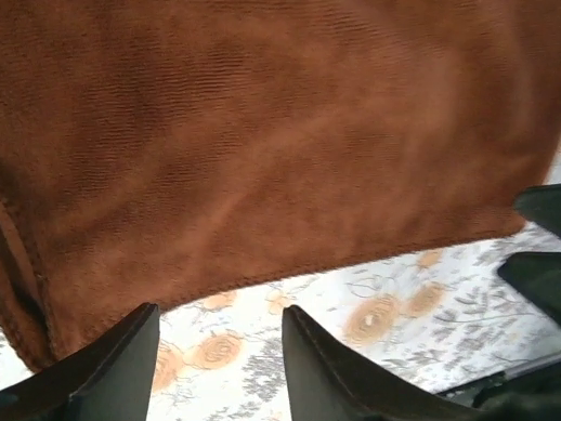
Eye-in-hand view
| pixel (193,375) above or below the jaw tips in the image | below |
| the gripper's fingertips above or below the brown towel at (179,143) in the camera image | below |
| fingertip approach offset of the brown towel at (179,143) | 5.7 cm |
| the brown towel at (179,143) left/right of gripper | left |
